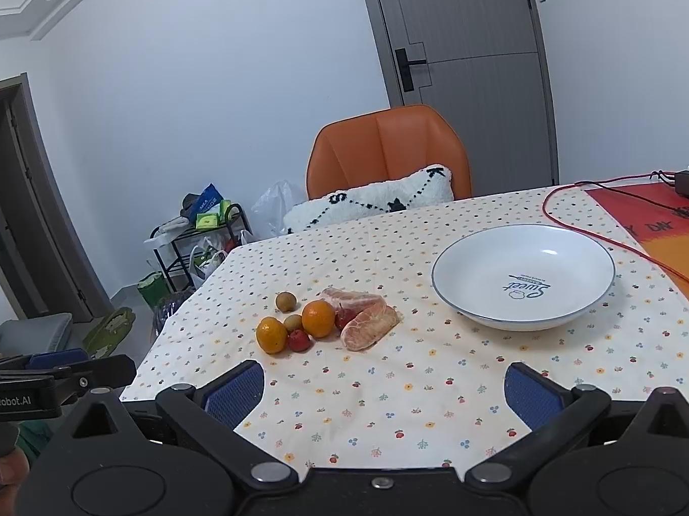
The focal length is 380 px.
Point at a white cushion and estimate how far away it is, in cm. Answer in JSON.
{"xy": [428, 186], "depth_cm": 102.3}
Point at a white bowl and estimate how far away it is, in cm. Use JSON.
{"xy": [529, 276], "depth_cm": 43.1}
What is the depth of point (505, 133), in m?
1.908
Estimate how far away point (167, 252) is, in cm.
219.1
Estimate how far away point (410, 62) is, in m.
1.742
